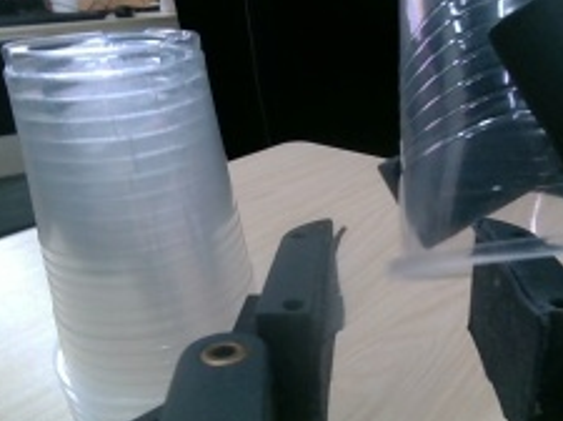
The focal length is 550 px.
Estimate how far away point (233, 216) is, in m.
0.171
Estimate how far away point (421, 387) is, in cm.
28.8
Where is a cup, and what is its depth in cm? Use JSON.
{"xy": [111, 98], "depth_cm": 13.4}
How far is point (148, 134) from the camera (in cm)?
14.0
